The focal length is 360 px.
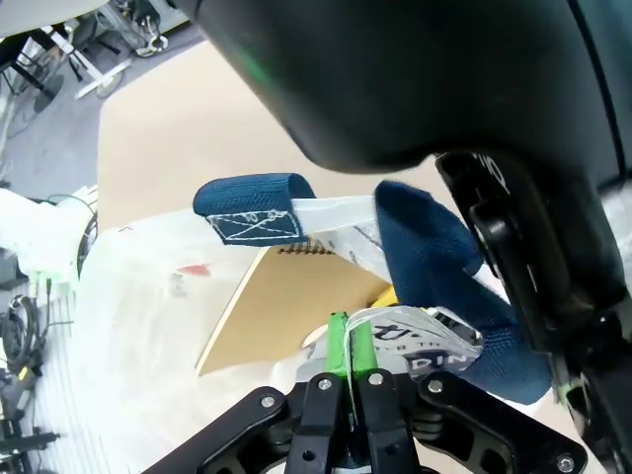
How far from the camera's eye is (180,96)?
53.3cm

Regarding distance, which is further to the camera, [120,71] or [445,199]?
[120,71]

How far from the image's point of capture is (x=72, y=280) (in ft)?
2.16

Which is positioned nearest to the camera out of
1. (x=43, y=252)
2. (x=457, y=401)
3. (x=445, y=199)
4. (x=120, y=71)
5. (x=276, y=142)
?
(x=457, y=401)

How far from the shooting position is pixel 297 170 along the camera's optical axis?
445 mm

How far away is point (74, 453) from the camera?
0.56 m

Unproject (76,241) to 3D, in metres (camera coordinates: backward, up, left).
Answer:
(-0.667, 0.006, 0.530)

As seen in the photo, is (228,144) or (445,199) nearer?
(445,199)

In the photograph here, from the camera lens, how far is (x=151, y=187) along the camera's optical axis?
1.614 ft

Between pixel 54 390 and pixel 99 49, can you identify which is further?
pixel 99 49

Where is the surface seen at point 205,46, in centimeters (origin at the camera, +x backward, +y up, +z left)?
(-56.0, 35.8, 20.1)

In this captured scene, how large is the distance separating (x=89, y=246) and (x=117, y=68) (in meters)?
2.10

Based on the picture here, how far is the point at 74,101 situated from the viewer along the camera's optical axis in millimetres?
2155

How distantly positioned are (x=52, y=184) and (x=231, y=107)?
219.3 centimetres

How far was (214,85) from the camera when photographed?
1.709 ft

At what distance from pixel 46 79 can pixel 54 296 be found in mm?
3063

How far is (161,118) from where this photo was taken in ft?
1.73

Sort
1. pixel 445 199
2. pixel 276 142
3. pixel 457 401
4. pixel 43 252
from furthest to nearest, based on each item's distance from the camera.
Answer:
pixel 43 252
pixel 276 142
pixel 445 199
pixel 457 401

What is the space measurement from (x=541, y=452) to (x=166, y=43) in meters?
2.59

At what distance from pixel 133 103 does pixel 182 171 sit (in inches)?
8.68

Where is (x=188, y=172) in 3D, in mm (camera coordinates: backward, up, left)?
(-483, 103, 184)

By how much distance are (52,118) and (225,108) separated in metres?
2.73

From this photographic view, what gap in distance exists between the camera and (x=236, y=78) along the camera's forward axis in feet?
1.69
